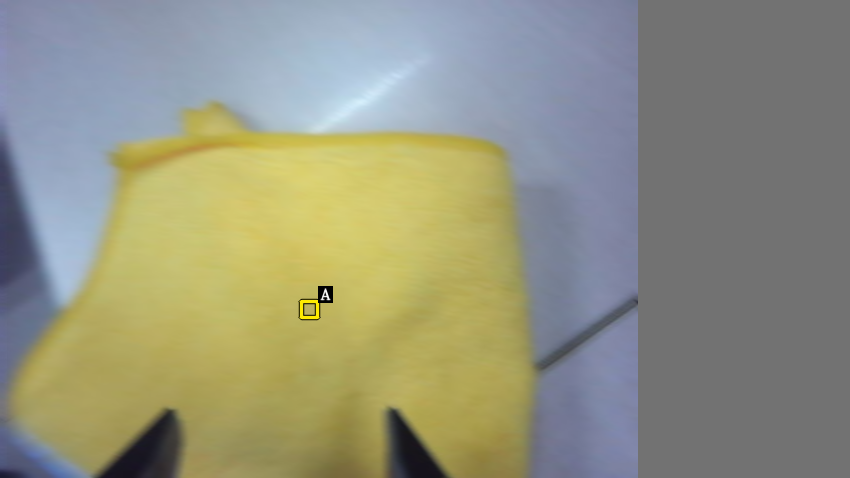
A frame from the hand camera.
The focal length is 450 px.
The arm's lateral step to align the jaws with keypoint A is two millimetres to the right.
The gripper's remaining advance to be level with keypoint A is sixty-two millimetres.
